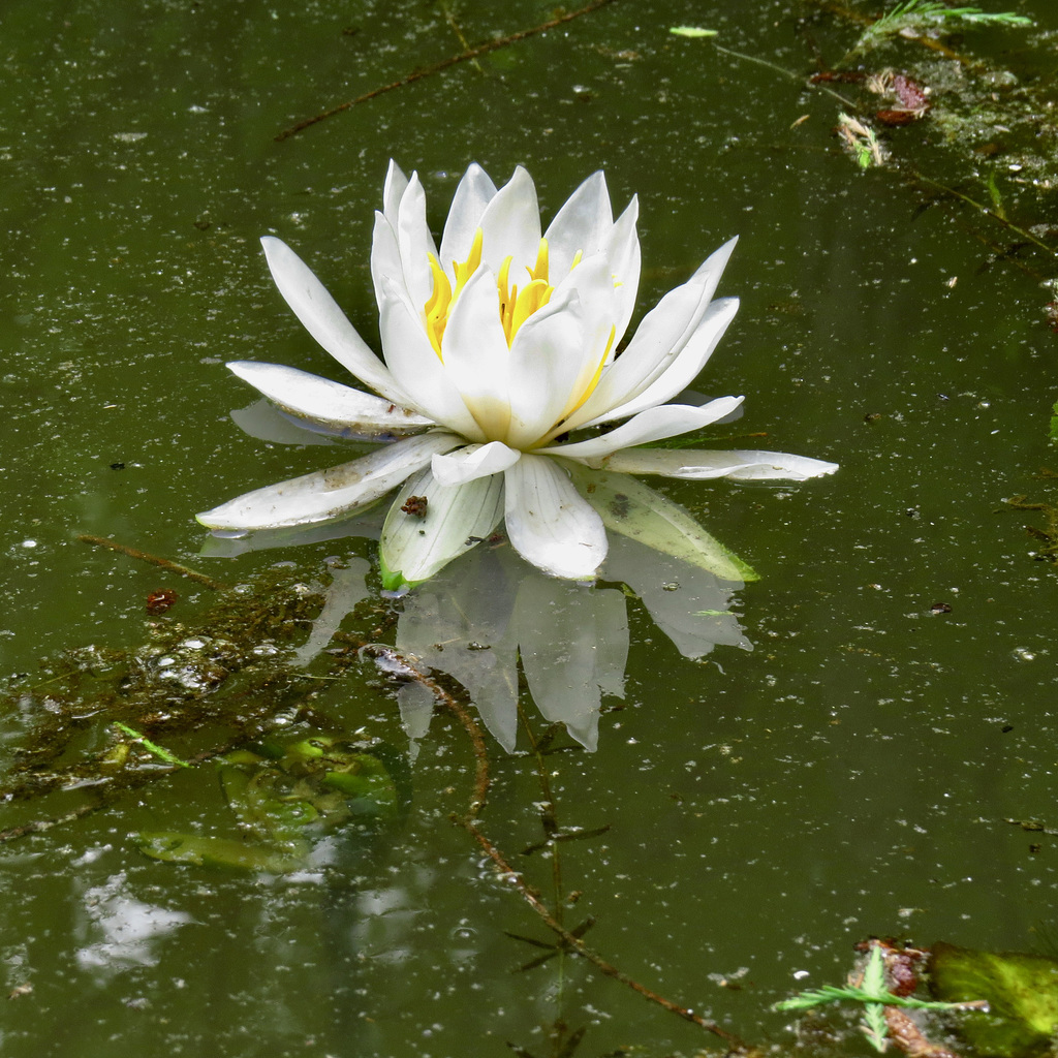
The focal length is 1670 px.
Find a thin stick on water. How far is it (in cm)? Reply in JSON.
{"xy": [151, 560], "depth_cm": 33.1}
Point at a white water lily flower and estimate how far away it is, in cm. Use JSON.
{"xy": [499, 380], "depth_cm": 33.4}
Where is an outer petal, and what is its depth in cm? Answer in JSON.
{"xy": [328, 488], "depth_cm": 34.3}
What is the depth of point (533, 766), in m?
0.293
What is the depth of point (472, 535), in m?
0.339
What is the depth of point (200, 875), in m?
0.276
